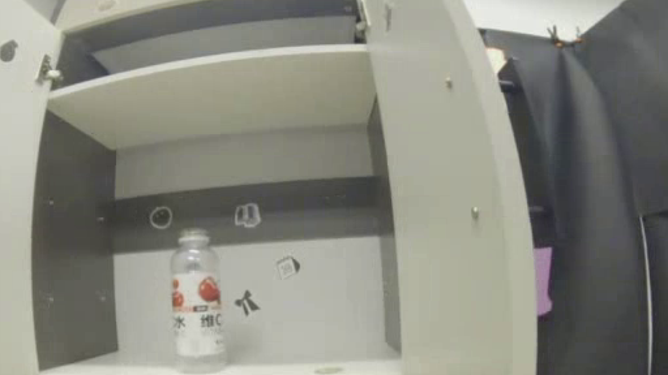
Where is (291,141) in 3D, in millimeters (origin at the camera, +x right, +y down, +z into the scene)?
(-75, -98, 763)

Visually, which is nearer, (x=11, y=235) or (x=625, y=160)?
(x=11, y=235)

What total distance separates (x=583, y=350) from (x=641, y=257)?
12.95 inches

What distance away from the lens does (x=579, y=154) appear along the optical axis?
985 millimetres

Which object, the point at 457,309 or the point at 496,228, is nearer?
the point at 496,228

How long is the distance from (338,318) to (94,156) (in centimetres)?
55.3

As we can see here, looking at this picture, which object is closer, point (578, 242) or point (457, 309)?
point (457, 309)

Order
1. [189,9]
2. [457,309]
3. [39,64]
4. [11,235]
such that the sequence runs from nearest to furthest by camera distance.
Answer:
[457,309] < [11,235] < [39,64] < [189,9]

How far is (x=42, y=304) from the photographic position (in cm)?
46.2

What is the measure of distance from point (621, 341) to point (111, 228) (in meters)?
1.25

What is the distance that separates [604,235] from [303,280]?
2.607 ft

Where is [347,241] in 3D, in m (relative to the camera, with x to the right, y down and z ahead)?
(0.024, 0.106, 0.723)

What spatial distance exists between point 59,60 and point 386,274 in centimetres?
66.9

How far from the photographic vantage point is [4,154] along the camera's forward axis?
16.53 inches

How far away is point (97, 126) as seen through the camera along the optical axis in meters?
0.63

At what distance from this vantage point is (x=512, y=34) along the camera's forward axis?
113.8cm

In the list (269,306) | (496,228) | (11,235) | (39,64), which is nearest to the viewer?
(496,228)

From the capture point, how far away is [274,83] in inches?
23.06

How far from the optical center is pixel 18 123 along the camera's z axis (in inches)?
17.74

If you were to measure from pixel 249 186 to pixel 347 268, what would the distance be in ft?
0.79

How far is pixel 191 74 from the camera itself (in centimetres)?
53.3

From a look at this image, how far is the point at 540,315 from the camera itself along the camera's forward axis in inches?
35.61

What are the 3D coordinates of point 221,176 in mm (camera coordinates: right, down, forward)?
(-203, -28, 749)
